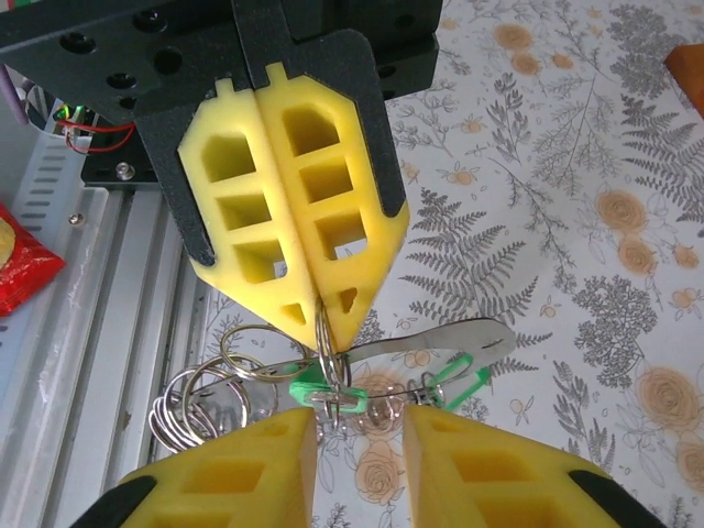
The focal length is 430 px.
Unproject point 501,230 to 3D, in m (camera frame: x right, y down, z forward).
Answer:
(0.113, -0.026, 0.332)

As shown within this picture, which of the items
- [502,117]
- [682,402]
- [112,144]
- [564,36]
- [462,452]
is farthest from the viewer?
[564,36]

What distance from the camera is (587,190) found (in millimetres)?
354

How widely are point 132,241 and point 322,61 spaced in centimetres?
27.6

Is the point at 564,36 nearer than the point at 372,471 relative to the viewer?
No

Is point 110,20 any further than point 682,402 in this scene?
No

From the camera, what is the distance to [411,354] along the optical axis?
0.286m

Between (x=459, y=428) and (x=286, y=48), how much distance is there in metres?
0.082

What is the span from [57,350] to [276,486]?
0.928ft

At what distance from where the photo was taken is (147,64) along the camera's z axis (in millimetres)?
96

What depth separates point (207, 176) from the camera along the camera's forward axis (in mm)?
94

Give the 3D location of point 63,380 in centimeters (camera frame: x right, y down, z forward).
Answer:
(-18.4, 7.3, 26.8)

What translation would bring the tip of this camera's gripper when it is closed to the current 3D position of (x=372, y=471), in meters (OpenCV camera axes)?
(0.009, 0.088, 0.161)

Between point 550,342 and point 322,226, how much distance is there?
0.819ft

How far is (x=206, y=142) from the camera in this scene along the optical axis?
9.2 cm

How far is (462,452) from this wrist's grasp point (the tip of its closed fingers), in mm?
28

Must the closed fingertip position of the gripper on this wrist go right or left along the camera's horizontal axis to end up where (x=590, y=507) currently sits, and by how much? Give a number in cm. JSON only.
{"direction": "right", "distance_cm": 2.9}

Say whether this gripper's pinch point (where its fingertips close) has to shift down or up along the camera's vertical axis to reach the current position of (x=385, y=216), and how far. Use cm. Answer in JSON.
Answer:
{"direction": "up", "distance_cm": 4.6}

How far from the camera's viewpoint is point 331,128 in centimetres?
9.6

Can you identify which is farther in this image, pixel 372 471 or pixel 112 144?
pixel 112 144

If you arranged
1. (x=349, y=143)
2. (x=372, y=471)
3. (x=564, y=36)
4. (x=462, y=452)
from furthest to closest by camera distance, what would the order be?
1. (x=564, y=36)
2. (x=372, y=471)
3. (x=349, y=143)
4. (x=462, y=452)

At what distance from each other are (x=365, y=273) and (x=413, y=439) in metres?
0.037

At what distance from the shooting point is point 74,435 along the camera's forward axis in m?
0.255

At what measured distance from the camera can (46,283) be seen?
29.4cm

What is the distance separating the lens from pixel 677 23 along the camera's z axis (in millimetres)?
458

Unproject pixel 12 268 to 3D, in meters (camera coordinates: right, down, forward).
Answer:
(-0.226, 0.003, 0.280)

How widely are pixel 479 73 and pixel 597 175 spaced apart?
0.147 metres
